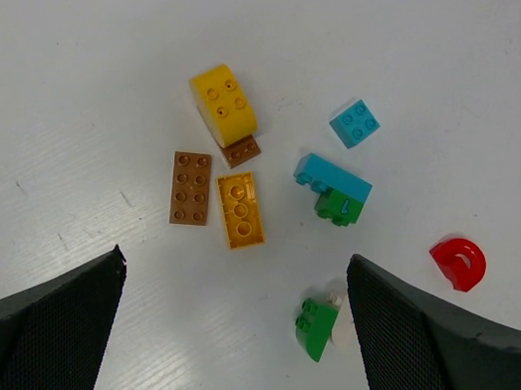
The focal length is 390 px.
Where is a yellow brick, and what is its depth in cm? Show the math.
Position in the image: (226, 111)
Endpoints: (207, 72), (240, 139)
Span in pixels = √((240 − 207)² + (139 − 72)²) = 75 px
Physical span ≈ 5.9 cm
Depth = focal length × physical span ÷ span in pixels = 390 × 5.9 ÷ 75 = 30.7 cm
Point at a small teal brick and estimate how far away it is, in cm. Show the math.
Position in the image: (355, 123)
Endpoints: (339, 136), (371, 112)
Span in pixels = √((371 − 339)² + (136 − 112)²) = 40 px
Physical span ≈ 3.6 cm
Depth = focal length × physical span ÷ span in pixels = 390 × 3.6 ÷ 40 = 35.1 cm
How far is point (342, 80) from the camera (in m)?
0.375
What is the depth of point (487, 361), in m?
0.061
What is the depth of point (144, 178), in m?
0.344
